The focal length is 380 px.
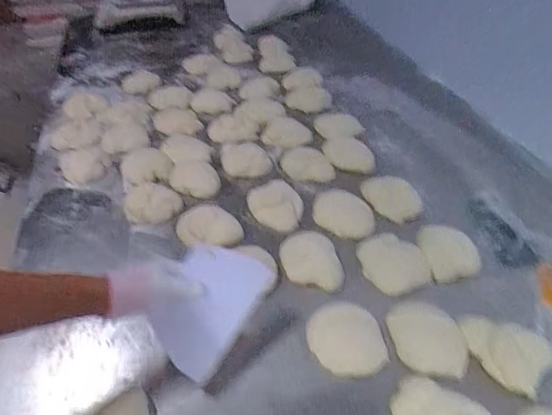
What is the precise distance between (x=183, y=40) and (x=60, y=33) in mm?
1125

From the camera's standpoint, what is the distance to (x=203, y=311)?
56.8 centimetres

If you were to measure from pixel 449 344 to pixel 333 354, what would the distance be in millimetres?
175

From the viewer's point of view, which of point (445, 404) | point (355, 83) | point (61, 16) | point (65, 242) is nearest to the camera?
point (445, 404)

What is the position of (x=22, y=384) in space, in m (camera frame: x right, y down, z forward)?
(-0.385, 0.269, 0.578)

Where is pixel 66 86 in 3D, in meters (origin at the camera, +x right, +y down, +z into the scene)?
(-0.805, -0.467, 1.464)

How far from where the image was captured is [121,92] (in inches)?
51.06

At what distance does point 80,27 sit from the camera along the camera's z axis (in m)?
2.082

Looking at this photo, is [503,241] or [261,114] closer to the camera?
[503,241]

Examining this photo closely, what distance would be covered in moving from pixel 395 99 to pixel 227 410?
34.96 inches

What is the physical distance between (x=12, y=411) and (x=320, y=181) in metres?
0.710

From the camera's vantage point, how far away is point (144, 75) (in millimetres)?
1415

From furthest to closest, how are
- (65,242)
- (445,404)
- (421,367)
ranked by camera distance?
(65,242) → (421,367) → (445,404)

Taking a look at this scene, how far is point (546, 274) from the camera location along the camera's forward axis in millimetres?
692

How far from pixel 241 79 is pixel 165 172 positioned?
0.517 metres

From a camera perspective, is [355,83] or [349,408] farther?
[355,83]

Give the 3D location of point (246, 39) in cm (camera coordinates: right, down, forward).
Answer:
(-12.2, -68.8, 156.0)

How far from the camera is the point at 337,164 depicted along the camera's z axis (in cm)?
91.3

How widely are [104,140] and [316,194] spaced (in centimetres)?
62.7

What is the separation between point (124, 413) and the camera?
53.4 cm

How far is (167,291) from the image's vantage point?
55.6 cm

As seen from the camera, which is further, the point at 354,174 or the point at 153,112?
the point at 153,112

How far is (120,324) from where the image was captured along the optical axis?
64.5 centimetres
